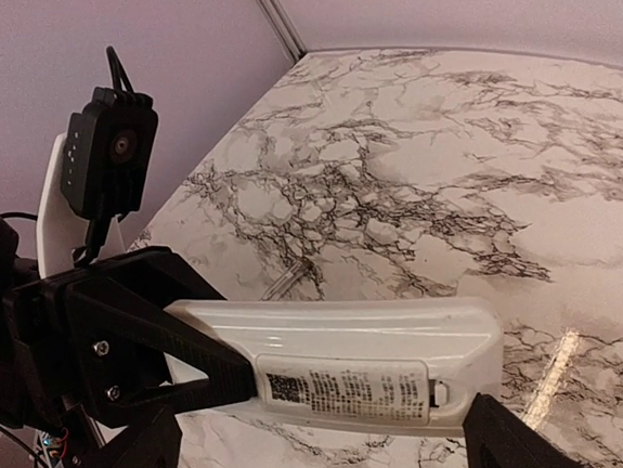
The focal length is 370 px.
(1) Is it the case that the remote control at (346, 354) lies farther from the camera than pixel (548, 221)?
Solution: no
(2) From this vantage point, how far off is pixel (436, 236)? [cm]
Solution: Estimated at 32.4 centimetres.
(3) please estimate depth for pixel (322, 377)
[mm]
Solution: 109 millimetres.
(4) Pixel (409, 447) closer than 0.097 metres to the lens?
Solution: no
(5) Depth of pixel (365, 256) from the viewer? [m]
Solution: Pixel (365, 256) sits about 0.347 metres away.
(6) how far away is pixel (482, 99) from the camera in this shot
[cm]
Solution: It's roughly 40.0 centimetres from the lens.
